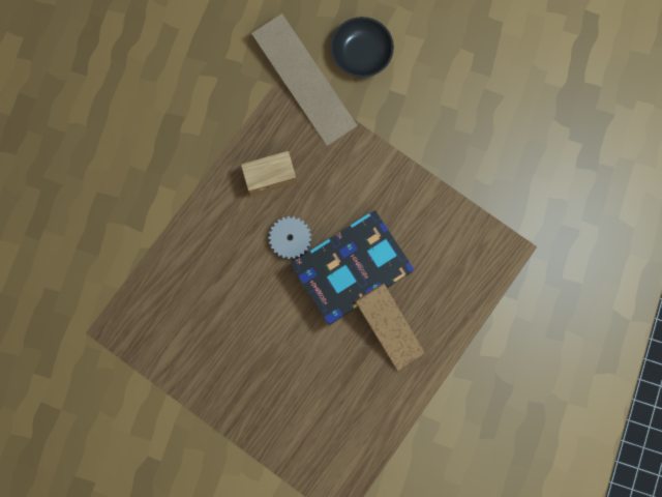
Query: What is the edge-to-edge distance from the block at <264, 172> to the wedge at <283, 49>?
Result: 2.0 inches
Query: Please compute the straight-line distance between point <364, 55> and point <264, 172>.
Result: 8.5 inches
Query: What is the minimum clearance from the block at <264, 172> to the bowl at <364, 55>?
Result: 5.2 inches
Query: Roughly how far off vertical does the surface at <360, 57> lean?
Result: 90 deg
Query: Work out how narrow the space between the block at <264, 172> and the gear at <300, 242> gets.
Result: 1.6 inches
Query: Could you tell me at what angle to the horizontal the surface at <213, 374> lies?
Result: 0 deg
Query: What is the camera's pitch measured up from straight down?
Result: 8 deg
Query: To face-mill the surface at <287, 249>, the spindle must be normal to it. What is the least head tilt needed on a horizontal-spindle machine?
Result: 89 deg
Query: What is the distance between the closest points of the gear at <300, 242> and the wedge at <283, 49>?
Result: 4.2 inches
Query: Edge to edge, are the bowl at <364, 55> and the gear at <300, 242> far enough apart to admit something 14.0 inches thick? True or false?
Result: false
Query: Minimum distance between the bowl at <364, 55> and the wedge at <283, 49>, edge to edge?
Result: 0.9 inches
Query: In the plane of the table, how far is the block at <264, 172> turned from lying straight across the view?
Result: 16 deg
